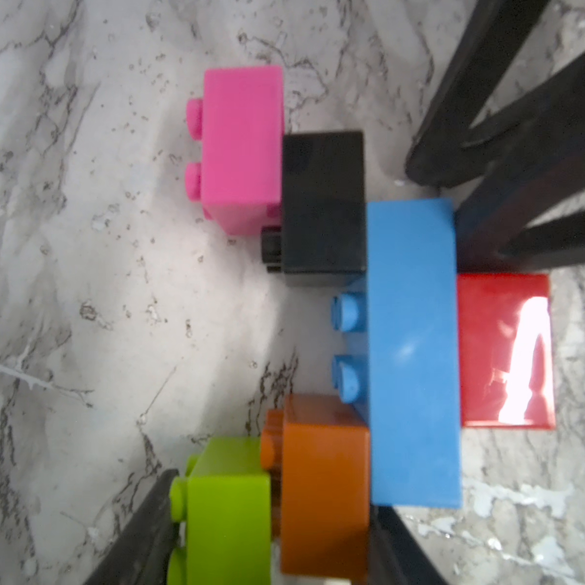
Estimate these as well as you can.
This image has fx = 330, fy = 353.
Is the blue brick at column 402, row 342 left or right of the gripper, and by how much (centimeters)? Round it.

right: 3 centimeters

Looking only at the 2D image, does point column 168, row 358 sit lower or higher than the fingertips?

higher

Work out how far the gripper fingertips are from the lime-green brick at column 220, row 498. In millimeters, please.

23 millimeters

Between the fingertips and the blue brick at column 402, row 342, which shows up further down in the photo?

the fingertips

